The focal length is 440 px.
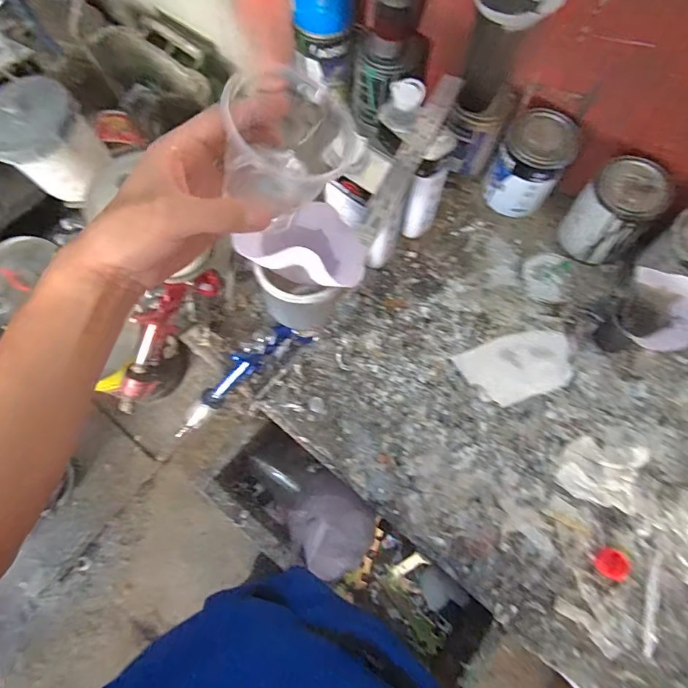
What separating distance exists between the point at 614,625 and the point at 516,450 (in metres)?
0.241

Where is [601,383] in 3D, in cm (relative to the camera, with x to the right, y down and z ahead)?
(39.2, 6.0, 66.6)

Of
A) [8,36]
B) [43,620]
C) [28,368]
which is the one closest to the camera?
[28,368]

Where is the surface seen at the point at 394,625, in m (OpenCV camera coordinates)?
(0.084, 0.475, 0.738)

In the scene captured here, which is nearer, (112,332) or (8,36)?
(112,332)

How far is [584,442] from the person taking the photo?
617mm

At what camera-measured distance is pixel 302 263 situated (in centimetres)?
43.7

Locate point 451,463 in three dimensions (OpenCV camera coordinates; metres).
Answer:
(0.151, 0.168, 0.613)

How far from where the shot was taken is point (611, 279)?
721mm

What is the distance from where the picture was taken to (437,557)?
1.923ft

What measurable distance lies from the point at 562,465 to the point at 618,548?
0.127 m

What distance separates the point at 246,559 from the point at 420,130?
131.5cm

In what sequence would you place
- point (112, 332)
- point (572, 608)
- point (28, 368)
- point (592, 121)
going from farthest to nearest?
point (592, 121) > point (572, 608) > point (112, 332) > point (28, 368)

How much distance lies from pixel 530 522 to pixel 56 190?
71.5 cm

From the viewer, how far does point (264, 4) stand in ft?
2.887

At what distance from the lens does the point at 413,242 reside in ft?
2.447

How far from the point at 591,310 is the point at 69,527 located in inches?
60.27

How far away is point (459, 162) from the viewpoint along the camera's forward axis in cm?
73.4

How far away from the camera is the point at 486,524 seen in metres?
0.589

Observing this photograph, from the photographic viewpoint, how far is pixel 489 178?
2.466ft

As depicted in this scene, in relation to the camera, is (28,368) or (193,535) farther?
(193,535)

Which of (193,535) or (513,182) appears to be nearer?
(513,182)

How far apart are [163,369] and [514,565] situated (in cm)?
114.6
